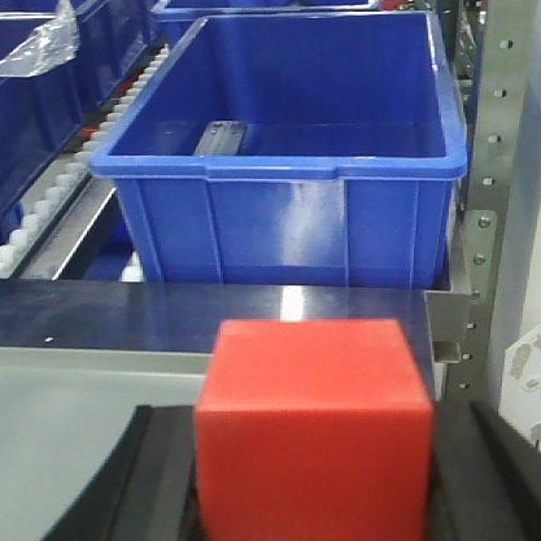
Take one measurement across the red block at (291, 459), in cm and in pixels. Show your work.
Actual size ~ 3.3 cm
Endpoints: (197, 459), (431, 459)
Size in pixels = 431 - 197 = 234 px
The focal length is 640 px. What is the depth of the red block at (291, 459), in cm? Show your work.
Distance from the camera = focal length * actual size / size in pixels = 640 * 3.3 / 234 = 9.0 cm
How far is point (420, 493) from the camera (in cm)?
9.6
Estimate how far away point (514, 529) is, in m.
0.088
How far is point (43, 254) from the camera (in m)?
0.715
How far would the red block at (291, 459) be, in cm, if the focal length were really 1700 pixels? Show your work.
Distance from the camera = focal length * actual size / size in pixels = 1700 * 3.3 / 234 = 24.0 cm
